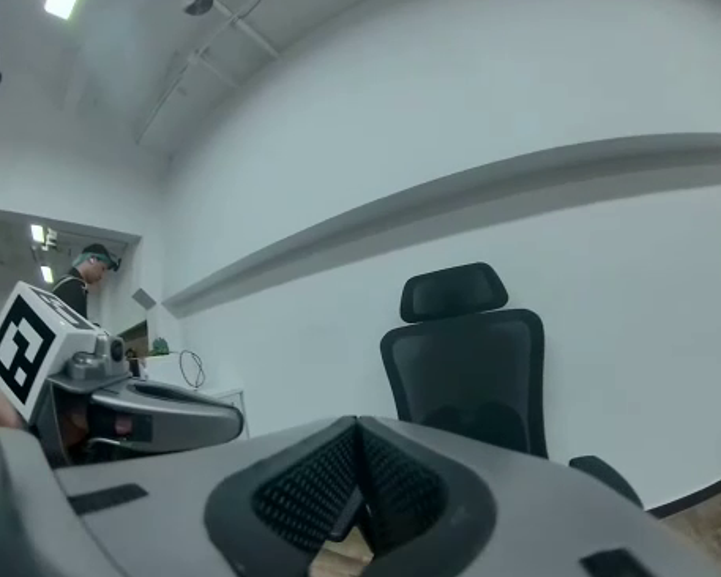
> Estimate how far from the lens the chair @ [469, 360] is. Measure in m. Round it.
0.68
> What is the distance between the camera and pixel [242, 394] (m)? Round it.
1.26
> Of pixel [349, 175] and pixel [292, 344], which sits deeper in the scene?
pixel [292, 344]
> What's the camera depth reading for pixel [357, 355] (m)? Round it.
0.95
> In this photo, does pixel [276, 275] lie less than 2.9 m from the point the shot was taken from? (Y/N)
Y
